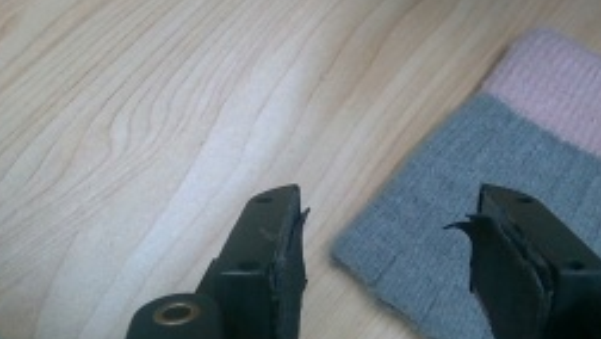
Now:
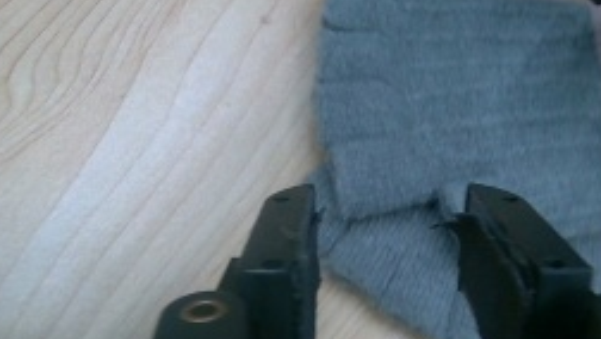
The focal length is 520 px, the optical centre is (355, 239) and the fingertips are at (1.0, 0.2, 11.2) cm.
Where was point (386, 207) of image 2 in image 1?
[427, 242]
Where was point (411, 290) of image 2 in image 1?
[449, 316]
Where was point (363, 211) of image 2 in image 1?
[408, 246]
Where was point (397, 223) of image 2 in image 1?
[437, 256]
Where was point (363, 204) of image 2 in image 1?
[407, 239]
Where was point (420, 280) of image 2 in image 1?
[457, 308]
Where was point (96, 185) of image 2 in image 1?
[179, 218]
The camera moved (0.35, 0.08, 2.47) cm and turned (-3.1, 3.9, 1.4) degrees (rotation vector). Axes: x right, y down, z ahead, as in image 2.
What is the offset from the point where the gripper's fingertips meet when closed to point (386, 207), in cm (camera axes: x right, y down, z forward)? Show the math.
Same point in image 1: (427, 242)
Lens distortion: small
Without the rotation = (427, 242) rotated by (3.1, -3.9, -1.4) degrees = (391, 213)
Shift in y = 213 - 207 = 6 px, too small to triangulate
Estimated depth ≈ 17.4 cm
Right of the camera = (x - centre x) · depth / focal length = (386 - 355) · 17.4 / 520 = 1.0 cm
Down from the camera = (y - centre y) · depth / focal length = (207 - 239) · 17.4 / 520 = -1.1 cm
Offset = (right, down, depth) - fingertips = (1.0, -1.1, 17.4) - (1.0, 0.2, 11.2) = (0.0, -1.3, 6.2) cm
Would closing now pinch that exact spot? no
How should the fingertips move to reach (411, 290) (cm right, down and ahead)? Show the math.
Same point in image 1: (449, 316)
Lens distortion: small
Without the rotation = (449, 316) rotated by (3.1, -3.9, -1.4) degrees = (414, 285)
Shift in y = 285 - 290 = -5 px, too small to triangulate
Estimated depth ≈ 17.2 cm
Right of the camera = (x - centre x) · depth / focal length = (411 - 355) · 17.2 / 520 = 1.9 cm
Down from the camera = (y - centre y) · depth / focal length = (290 - 239) · 17.2 / 520 = 1.7 cm
Offset = (right, down, depth) - fingertips = (1.9, 1.7, 17.2) - (1.0, 0.2, 11.2) = (0.9, 1.5, 6.0) cm
Would closing now pinch that exact spot? no
